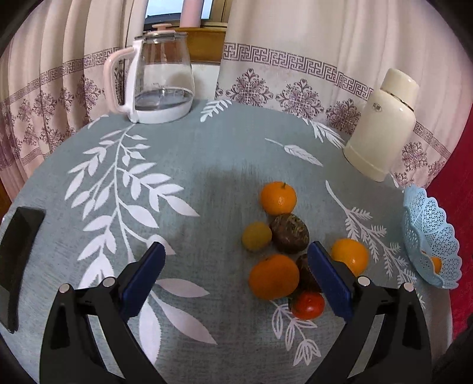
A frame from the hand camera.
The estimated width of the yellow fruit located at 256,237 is 2.8 cm.
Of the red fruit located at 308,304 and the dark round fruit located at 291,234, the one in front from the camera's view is the red fruit.
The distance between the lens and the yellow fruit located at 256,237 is 15.6 cm.
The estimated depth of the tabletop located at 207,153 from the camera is 26.0 cm.
